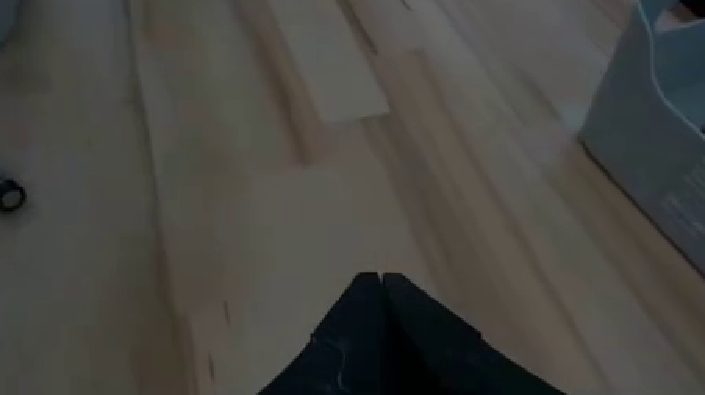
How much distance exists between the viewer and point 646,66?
232mm

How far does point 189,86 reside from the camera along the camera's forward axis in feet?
0.966

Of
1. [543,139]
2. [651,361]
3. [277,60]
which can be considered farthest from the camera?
[277,60]

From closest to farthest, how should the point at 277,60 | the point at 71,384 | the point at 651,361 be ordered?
the point at 71,384 < the point at 651,361 < the point at 277,60

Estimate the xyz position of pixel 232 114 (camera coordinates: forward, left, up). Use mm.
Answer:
(283, 68, 46)

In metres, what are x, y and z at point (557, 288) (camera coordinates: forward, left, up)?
(0.231, -0.092, -0.041)

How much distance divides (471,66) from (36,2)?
0.960 ft

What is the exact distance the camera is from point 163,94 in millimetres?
289

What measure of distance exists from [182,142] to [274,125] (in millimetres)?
50

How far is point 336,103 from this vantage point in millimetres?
294

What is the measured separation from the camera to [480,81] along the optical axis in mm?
314

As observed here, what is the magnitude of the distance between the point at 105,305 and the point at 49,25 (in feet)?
0.701

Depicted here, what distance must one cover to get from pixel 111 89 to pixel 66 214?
0.292ft

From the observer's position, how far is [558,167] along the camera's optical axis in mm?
276

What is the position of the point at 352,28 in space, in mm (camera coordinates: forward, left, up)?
(338, 0, 111)

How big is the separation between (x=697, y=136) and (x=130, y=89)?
285 millimetres

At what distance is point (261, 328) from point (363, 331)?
0.469 feet

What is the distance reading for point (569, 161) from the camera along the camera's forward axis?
0.917 feet

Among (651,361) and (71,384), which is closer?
(71,384)

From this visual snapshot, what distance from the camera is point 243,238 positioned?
23.5cm

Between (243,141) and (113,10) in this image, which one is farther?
(113,10)

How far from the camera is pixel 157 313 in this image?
20.9cm

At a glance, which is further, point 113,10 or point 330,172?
point 113,10
